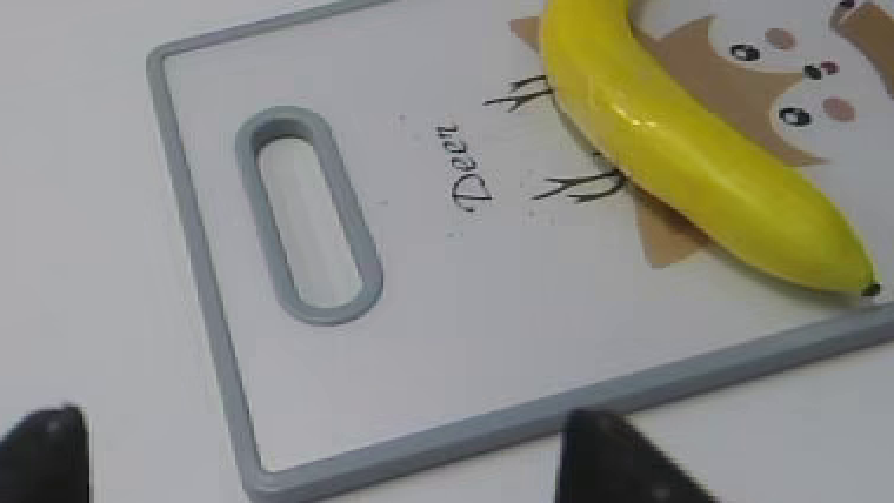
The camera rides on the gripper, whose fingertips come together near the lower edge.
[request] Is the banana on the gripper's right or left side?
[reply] Pretty sure it's right.
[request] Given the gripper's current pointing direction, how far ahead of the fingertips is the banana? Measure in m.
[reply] 0.289 metres forward.
